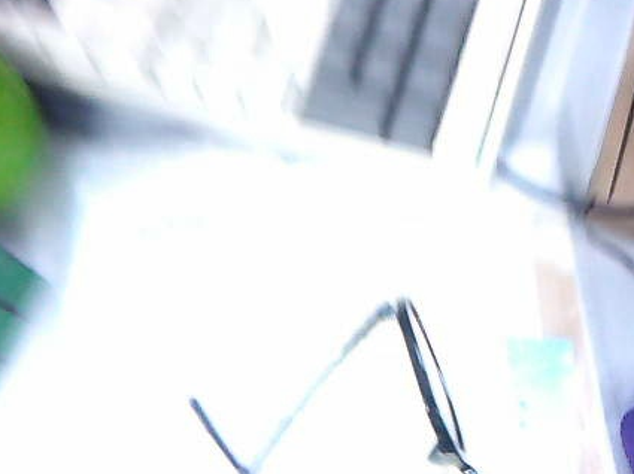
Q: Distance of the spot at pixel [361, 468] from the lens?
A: 247 mm
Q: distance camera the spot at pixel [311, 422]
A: 255 mm
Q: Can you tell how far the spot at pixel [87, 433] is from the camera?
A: 270 mm
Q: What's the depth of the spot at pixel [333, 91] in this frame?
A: 279 mm
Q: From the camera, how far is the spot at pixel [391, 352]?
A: 262 mm
